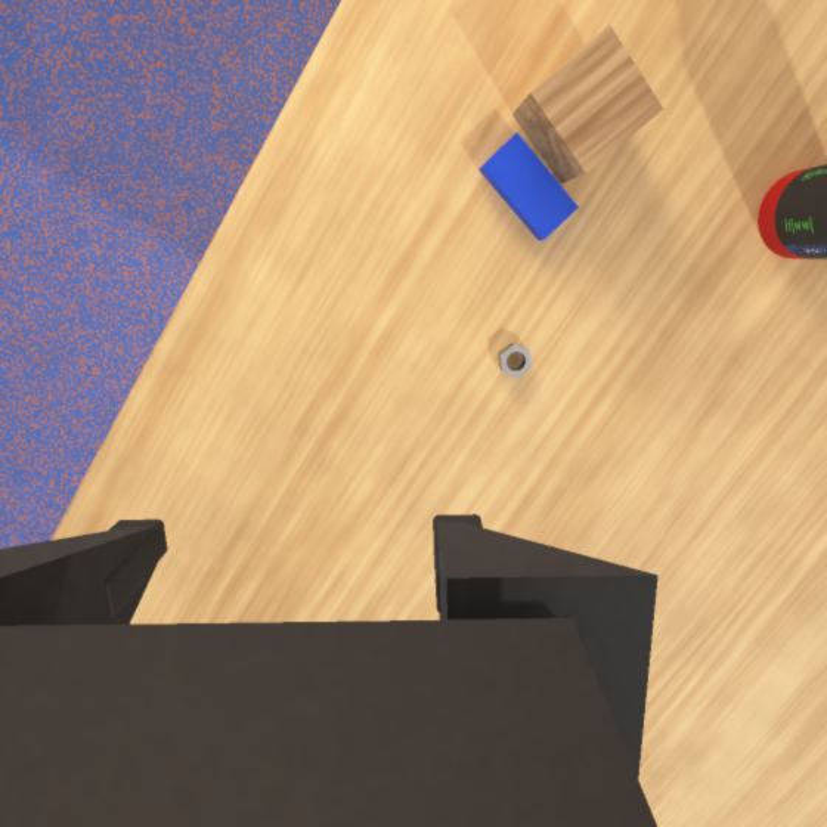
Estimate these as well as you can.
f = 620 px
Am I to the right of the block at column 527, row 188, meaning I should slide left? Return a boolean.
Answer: False
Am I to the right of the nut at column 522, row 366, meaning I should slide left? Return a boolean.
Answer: False
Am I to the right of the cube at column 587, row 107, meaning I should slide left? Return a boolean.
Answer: False
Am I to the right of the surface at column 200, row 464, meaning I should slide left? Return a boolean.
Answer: True
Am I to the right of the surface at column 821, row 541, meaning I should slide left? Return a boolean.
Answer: False
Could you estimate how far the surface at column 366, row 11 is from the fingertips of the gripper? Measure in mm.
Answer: Approximately 278 mm
